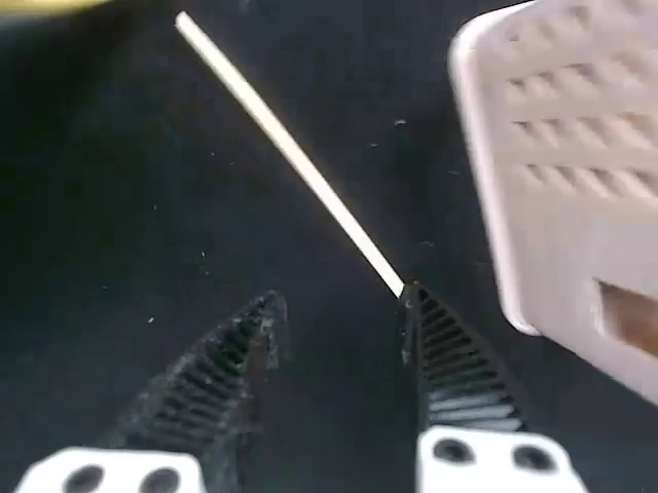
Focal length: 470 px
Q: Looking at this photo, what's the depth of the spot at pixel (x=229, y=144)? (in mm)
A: It's about 176 mm away.
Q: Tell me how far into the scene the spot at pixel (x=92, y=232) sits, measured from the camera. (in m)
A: The depth is 0.170 m.
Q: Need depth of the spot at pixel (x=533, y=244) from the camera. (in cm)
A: Roughly 19.1 cm from the viewpoint.
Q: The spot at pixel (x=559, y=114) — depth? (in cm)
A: Roughly 14.8 cm from the viewpoint.
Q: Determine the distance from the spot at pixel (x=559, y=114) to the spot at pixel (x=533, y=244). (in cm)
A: Straight line: 6.0 cm.
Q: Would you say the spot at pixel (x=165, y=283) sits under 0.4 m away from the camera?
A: Yes.
